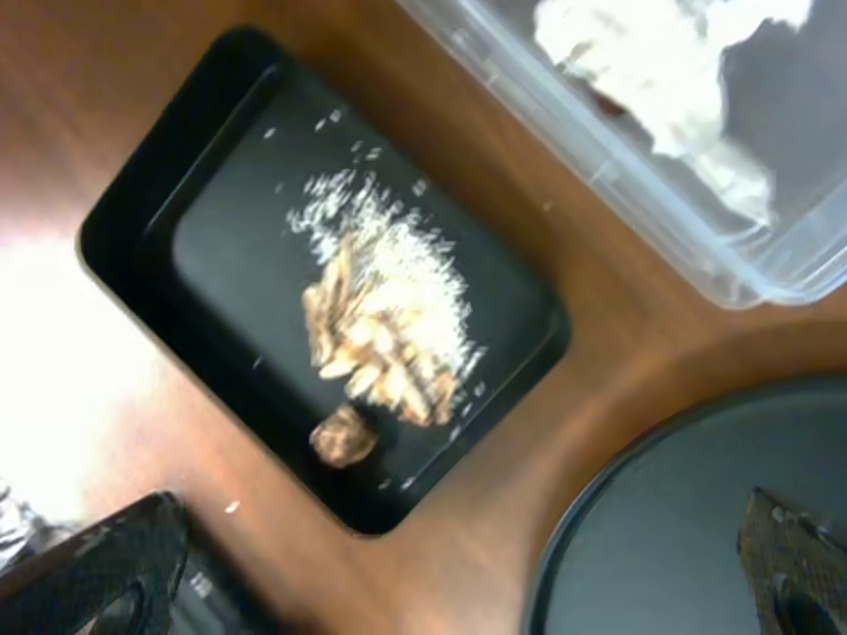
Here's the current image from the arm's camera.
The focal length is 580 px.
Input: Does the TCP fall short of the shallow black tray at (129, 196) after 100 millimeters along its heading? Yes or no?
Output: Yes
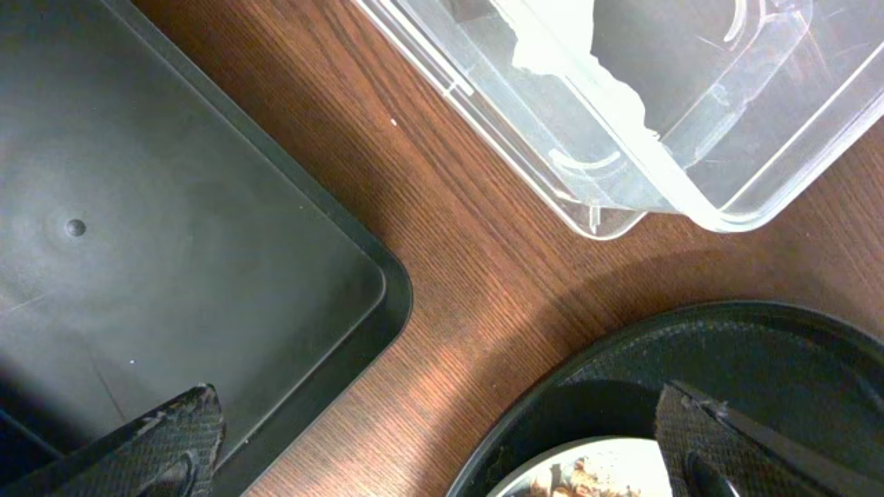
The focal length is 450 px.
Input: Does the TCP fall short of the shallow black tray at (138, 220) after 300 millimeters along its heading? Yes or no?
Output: No
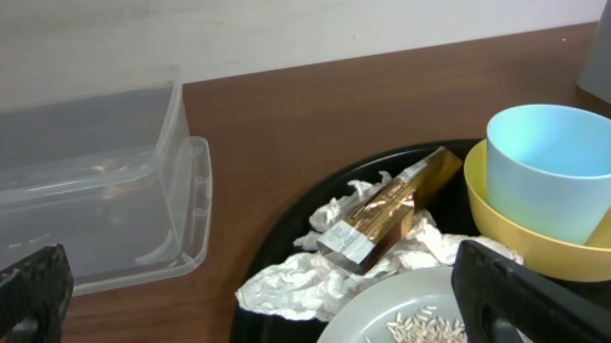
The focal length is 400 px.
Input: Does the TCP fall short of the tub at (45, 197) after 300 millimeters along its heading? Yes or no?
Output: No
